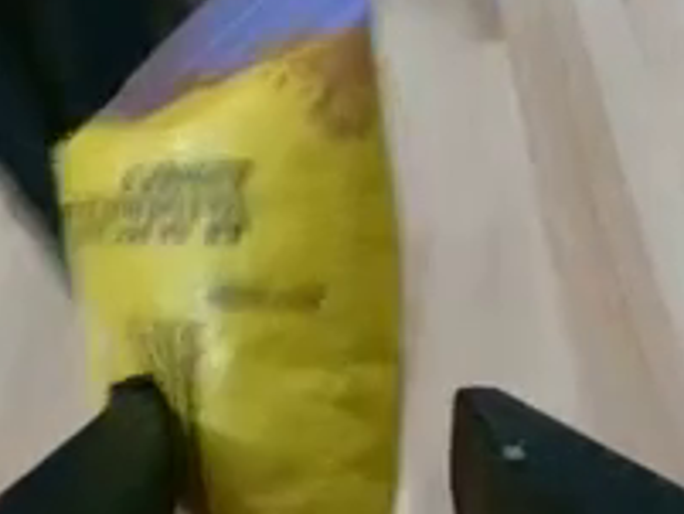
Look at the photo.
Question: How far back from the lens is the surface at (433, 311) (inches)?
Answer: 12.6in

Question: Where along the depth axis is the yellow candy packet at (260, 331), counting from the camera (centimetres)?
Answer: 10.0cm

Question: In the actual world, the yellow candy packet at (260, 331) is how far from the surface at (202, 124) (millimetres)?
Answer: 20mm

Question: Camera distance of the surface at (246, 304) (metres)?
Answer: 0.100m

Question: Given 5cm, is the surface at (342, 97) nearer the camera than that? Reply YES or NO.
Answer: NO

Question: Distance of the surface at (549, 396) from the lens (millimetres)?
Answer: 294mm

